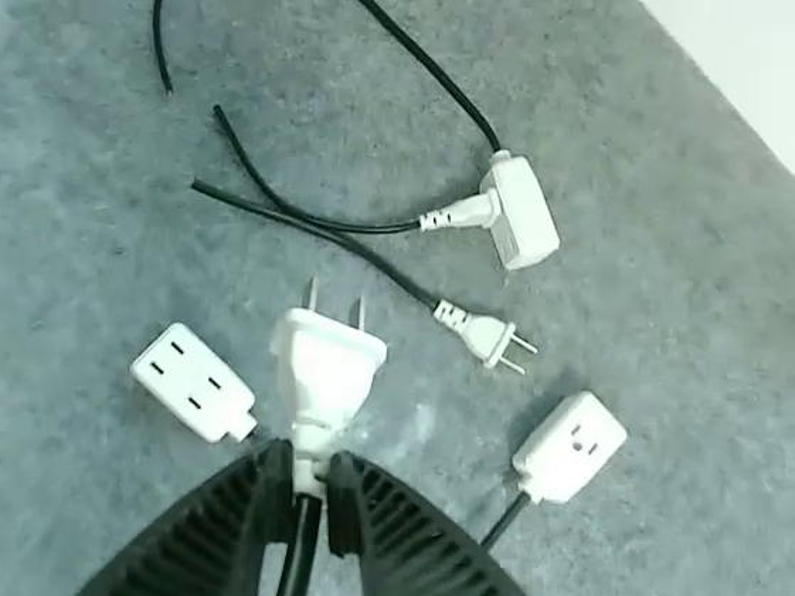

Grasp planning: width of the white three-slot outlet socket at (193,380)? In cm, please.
about 3.0 cm
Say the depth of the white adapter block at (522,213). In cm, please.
about 30.4 cm
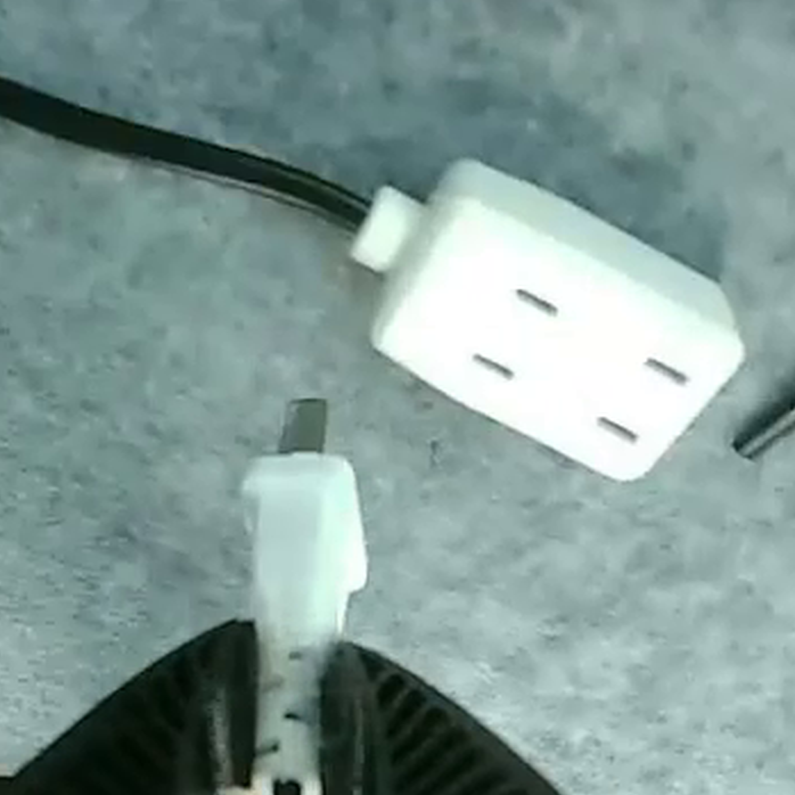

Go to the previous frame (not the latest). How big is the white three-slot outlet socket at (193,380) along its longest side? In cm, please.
about 5.8 cm
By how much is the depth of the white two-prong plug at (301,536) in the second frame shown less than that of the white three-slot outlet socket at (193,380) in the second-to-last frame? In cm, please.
14.4 cm
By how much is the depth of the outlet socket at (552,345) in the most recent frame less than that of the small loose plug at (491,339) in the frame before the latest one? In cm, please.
16.6 cm
